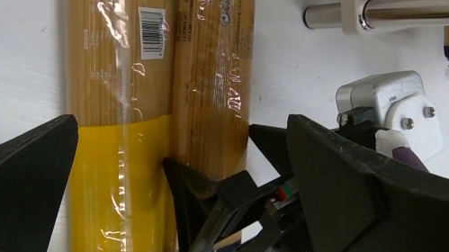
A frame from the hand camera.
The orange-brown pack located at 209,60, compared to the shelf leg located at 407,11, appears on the left side in the image.
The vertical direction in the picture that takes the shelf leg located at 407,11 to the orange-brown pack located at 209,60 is down.
